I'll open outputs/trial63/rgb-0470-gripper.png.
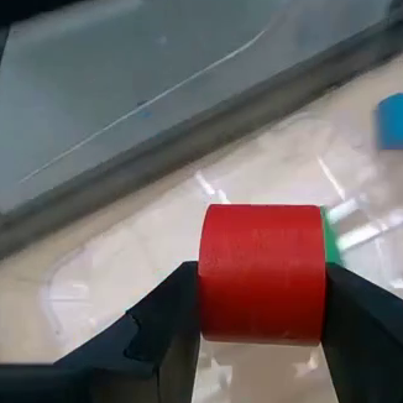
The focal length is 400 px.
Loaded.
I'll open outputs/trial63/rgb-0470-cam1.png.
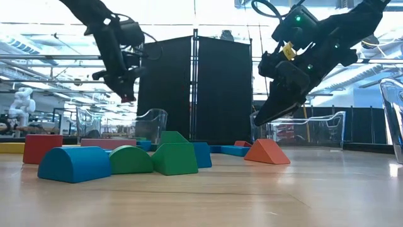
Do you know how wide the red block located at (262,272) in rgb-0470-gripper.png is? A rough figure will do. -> 3 centimeters
